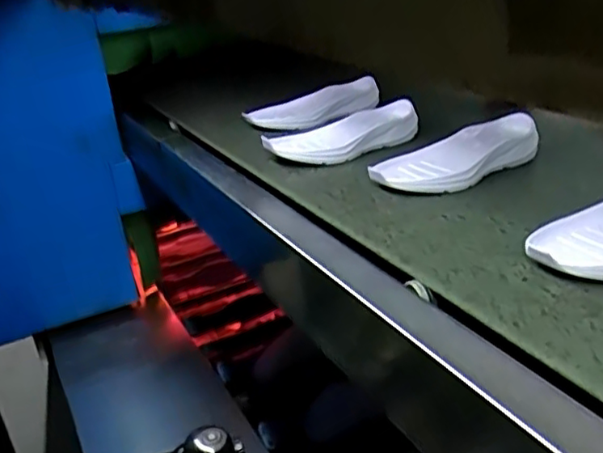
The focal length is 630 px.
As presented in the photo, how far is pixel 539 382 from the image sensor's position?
384mm

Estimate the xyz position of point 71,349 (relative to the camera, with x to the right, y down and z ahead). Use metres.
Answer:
(-0.379, 0.202, 1.030)

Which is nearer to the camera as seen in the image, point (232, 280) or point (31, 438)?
point (31, 438)

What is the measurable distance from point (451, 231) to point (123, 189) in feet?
2.387

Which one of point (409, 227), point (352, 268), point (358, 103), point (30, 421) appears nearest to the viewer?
point (352, 268)

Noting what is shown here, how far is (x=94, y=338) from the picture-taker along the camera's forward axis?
1.055m

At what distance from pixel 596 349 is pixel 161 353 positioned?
2.721 ft

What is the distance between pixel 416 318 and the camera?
0.451 m

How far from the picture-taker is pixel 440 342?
1.399 ft

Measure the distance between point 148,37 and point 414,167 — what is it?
49.2cm

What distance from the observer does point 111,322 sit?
43.43 inches

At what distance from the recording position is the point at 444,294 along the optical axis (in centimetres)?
49.6

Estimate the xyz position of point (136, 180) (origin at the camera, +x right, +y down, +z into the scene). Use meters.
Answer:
(-0.295, -0.082, 1.117)

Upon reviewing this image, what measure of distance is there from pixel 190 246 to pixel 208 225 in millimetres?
381

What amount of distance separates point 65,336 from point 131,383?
0.141 metres

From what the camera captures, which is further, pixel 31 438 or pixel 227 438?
pixel 31 438

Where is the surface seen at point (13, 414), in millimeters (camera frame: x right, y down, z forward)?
(-510, 333, 1108)

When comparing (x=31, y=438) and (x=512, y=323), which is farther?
(x=31, y=438)

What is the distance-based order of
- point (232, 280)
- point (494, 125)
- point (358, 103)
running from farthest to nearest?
point (232, 280)
point (358, 103)
point (494, 125)

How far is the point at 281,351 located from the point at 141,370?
23.5 centimetres

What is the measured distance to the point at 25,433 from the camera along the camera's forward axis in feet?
3.679

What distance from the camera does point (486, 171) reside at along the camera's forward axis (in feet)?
2.337

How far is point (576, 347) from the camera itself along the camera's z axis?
1.386 feet
